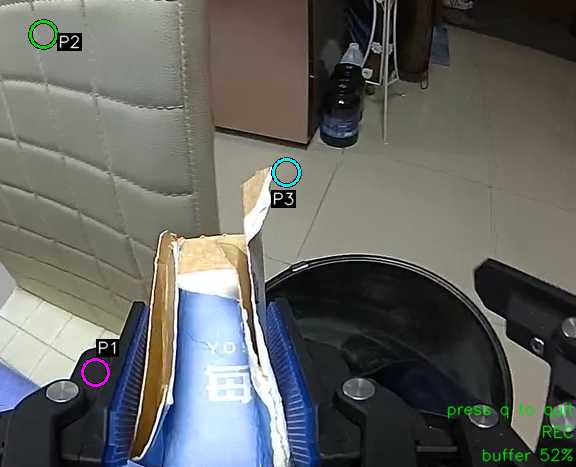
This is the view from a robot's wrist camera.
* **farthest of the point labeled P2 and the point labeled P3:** The point labeled P3
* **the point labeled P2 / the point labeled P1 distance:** 26 cm
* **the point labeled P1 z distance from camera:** 8 cm
